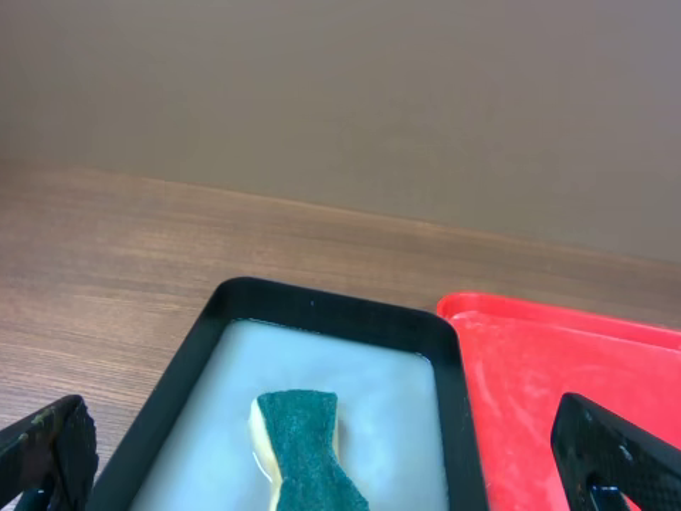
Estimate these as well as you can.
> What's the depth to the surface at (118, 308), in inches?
14.8 inches
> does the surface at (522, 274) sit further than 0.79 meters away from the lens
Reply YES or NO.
NO
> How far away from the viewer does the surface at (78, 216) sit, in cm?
50.1 centimeters
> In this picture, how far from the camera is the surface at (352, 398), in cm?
32.9 centimeters
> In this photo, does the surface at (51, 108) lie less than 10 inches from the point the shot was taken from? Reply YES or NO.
NO
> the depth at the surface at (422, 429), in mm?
313 millimeters
